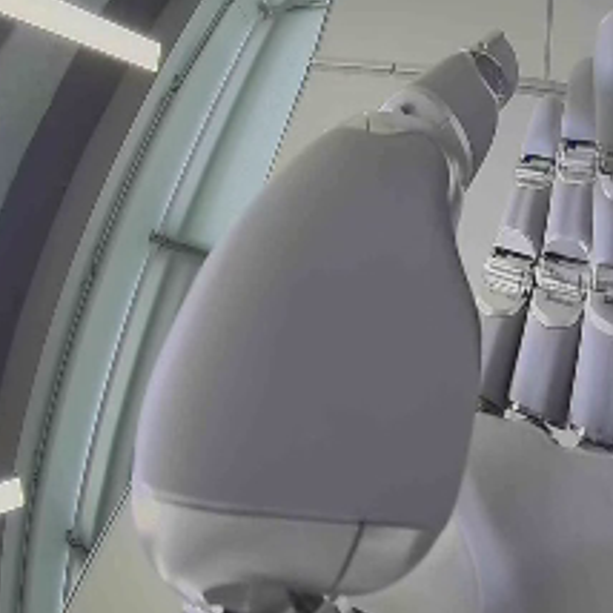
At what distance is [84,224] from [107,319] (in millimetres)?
378

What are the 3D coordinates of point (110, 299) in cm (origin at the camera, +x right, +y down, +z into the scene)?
(-87.4, 1.0, 170.6)

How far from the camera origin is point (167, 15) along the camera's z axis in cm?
155.8

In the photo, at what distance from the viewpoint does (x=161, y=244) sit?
5.818 ft

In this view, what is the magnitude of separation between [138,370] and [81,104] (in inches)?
36.28

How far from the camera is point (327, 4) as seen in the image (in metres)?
1.519

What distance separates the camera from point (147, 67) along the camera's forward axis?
1.431 m

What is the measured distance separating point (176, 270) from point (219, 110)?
2.040 ft

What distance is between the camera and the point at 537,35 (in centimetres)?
102.6

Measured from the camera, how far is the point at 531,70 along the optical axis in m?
1.018

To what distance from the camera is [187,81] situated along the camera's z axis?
1.657 metres

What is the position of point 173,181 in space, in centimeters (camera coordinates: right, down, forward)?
(-63.1, -42.6, 177.4)

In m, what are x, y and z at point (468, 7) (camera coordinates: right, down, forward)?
(0.567, -0.886, 1.174)

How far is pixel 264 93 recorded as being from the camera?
166.9cm

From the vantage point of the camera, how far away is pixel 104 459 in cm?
172.4

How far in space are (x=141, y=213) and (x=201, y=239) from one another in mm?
309
